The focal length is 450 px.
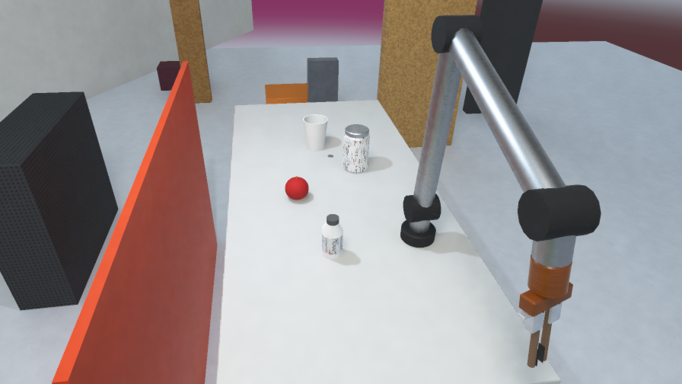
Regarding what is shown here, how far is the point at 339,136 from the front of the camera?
5.502 ft

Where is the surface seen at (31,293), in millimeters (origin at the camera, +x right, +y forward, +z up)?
(-1286, 1856, -422)

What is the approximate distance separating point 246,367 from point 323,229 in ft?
1.17

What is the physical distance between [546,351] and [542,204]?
0.906 feet

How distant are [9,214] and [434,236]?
5.079 feet

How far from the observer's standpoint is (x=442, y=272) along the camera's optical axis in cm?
106.5

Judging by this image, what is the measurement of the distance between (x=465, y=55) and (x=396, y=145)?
0.84 meters

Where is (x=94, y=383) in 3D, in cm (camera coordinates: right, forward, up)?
(-37.3, 67.4, -28.9)

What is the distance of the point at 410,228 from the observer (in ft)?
3.75

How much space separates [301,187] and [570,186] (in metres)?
0.80

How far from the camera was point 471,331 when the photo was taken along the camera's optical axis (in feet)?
3.02

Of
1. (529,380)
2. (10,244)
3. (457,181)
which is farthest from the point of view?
(457,181)

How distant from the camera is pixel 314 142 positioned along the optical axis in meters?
1.54

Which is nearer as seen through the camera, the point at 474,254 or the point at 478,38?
the point at 478,38

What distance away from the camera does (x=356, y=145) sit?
1388mm

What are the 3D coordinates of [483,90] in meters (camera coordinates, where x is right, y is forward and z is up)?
(0.233, 0.728, 0.166)

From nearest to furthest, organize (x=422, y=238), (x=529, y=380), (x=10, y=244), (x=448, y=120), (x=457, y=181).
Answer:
(x=529, y=380) → (x=448, y=120) → (x=422, y=238) → (x=10, y=244) → (x=457, y=181)

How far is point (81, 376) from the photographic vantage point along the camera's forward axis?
2.082ft

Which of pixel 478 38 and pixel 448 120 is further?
pixel 448 120

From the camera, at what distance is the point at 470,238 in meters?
2.39

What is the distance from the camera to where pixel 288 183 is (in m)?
1.28

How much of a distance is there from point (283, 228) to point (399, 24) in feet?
6.63
